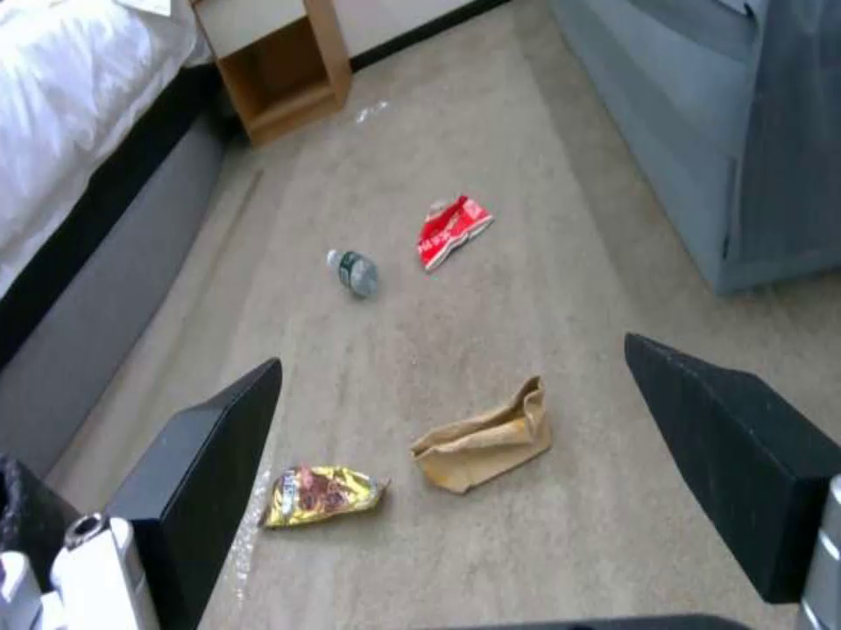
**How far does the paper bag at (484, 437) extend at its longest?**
Tip to tip, the paper bag at (484, 437) measures about 16.8 cm.

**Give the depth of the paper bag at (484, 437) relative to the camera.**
The distance between the camera and the paper bag at (484, 437) comes out to 54.9 cm.

